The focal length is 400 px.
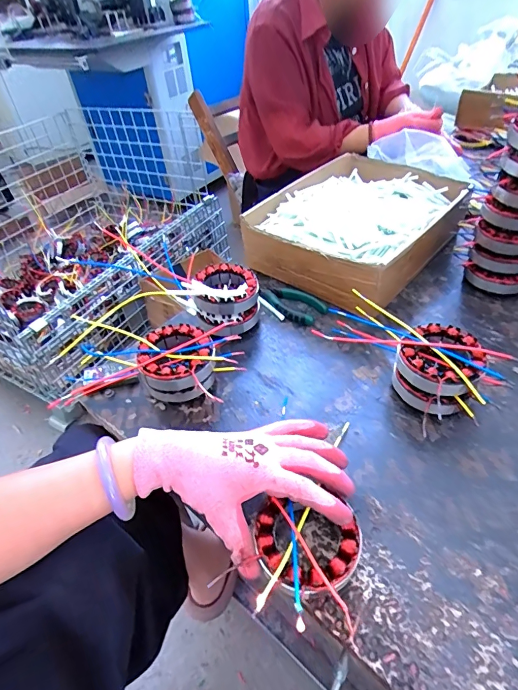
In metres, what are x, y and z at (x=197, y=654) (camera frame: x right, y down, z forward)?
(-0.117, 0.587, 0.764)

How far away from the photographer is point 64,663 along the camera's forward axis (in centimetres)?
32.5

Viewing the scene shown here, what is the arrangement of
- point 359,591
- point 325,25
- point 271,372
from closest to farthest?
point 359,591, point 271,372, point 325,25

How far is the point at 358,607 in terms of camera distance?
12.41 inches

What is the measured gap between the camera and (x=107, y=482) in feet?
1.053

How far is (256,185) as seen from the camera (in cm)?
109.7

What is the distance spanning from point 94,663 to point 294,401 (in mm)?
301

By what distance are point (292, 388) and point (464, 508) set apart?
210mm

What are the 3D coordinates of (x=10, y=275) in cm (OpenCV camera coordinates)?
(-87.4, -24.4, 142.2)

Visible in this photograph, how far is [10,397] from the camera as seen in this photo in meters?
1.259

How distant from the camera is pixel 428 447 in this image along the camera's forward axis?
41.5 centimetres

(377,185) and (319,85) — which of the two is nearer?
(377,185)

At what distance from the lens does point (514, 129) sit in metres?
0.459

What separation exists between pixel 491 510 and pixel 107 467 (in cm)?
33.7

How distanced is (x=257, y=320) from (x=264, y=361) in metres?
0.073

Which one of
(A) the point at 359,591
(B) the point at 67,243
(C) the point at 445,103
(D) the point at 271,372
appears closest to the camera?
(A) the point at 359,591

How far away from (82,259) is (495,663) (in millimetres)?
1435

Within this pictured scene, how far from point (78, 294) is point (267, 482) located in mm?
893

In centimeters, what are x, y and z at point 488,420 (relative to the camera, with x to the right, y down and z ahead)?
(24.5, 8.1, 43.1)

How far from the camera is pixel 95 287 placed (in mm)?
1061

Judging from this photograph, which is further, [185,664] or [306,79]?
[306,79]

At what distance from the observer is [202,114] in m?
1.109

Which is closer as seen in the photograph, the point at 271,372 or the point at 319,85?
the point at 271,372
